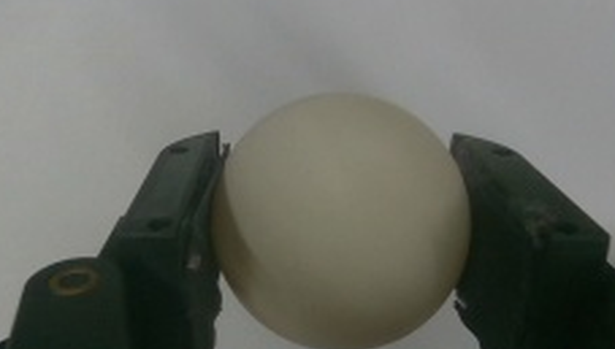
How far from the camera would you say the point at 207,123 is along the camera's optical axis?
0.756ft

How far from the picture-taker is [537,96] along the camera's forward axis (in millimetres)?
255

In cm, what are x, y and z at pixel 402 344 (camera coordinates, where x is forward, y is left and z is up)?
(22.1, -3.4, -6.2)

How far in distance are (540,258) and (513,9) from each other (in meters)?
0.22

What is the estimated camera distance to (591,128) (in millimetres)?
255

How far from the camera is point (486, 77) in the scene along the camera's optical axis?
0.25 metres

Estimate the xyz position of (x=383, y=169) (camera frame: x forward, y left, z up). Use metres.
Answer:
(0.070, -0.009, 0.001)

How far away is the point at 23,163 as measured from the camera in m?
0.22

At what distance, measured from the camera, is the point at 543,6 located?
0.27 m

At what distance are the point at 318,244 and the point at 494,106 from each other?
7.98 inches

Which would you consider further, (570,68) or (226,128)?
(570,68)

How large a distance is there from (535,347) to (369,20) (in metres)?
0.20

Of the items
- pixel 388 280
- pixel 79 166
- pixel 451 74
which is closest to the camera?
pixel 388 280

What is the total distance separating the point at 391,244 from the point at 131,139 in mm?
176

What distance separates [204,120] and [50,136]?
5.9cm

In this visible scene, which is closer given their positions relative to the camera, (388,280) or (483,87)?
(388,280)

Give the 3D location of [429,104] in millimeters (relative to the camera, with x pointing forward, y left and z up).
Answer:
(247, -50, 29)

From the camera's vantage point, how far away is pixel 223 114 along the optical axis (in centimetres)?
23.2

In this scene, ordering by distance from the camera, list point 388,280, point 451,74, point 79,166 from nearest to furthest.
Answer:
point 388,280, point 79,166, point 451,74

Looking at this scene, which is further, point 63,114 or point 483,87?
point 483,87

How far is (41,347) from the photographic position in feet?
0.19

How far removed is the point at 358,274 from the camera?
0.07 meters

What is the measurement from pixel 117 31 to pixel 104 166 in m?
0.06
